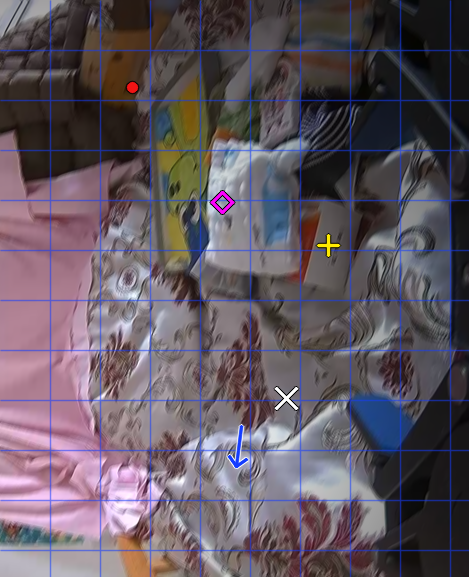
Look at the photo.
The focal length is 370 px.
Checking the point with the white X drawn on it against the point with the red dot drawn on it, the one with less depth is the point with the white X drawn on it.
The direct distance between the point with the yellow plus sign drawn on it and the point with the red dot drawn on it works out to 31 inches.
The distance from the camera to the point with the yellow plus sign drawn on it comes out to 12 inches.
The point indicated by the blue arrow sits 17 inches from the camera.
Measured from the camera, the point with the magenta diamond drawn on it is 13 inches away.
